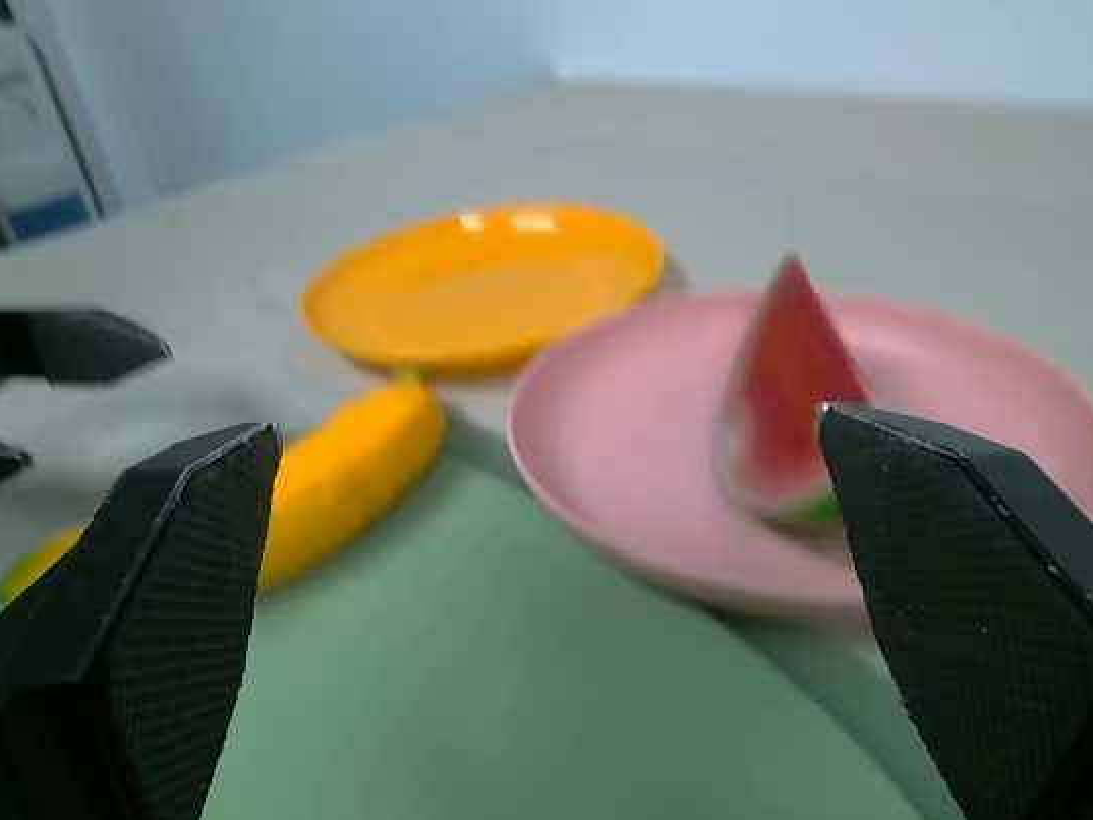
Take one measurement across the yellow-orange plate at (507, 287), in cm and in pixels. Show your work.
True span ≈ 19.0 cm
Edges: (304, 310), (660, 271)
Span in the image = √((660 − 304)² + (310 − 271)²) = 358 px
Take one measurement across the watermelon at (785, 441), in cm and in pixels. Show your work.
True span ≈ 7.7 cm
Edges: (768, 520), (819, 296)
Span in the image = √((819 − 768)² + (520 − 296)²) = 230 px
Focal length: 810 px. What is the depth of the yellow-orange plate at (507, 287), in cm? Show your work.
Distance from the camera = focal length × true span / span in the image = 810 × 19.0 / 358 = 43.0 cm
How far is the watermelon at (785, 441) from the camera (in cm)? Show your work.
Distance from the camera = focal length × true span / span in the image = 810 × 7.7 / 230 = 27.1 cm
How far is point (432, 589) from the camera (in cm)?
25.4
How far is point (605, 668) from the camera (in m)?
0.219
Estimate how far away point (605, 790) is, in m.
0.190
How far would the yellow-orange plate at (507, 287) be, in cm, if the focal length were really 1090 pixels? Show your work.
Distance from the camera = focal length × true span / span in the image = 1090 × 19.0 / 358 = 57.8 cm
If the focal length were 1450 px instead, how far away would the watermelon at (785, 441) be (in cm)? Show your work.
Distance from the camera = focal length × true span / span in the image = 1450 × 7.7 / 230 = 48.5 cm
